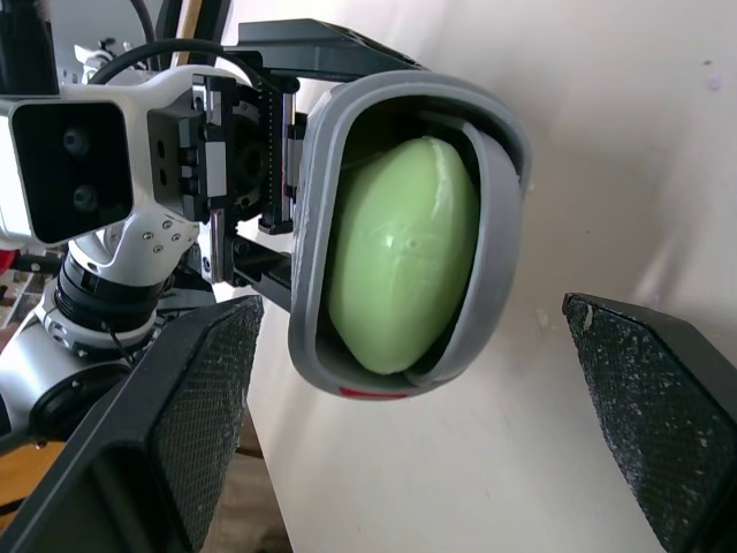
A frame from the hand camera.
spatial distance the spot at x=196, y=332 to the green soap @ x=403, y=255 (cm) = 3.6
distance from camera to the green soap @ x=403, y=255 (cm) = 7.5
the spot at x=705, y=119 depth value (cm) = 10.1
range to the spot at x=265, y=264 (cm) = 16.8
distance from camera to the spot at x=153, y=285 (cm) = 28.7
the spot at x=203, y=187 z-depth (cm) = 15.7
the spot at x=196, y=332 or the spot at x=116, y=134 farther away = spot at x=116, y=134
